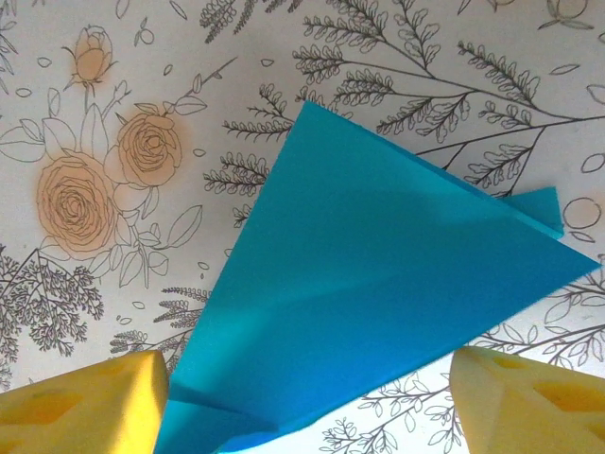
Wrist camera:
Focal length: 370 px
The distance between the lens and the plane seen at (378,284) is 0.104 m.
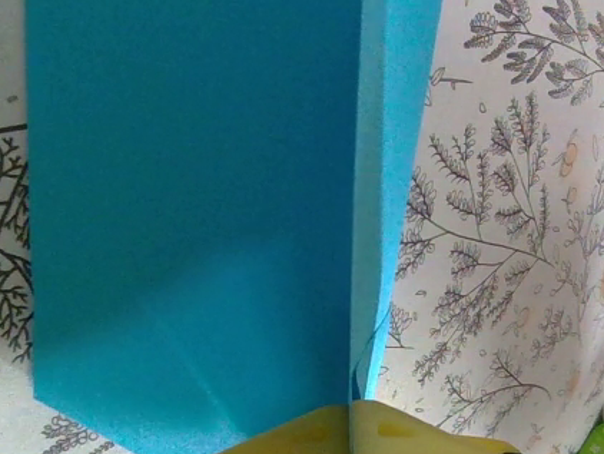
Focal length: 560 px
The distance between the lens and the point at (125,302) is 0.108 m.
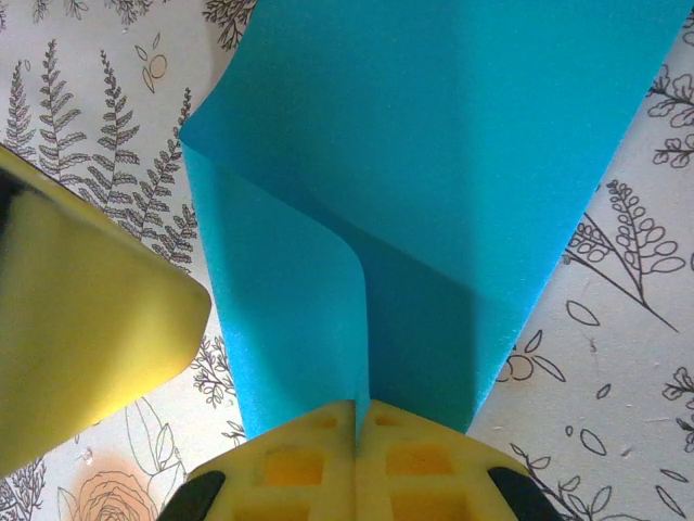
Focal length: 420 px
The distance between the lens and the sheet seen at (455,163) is 0.089 m.
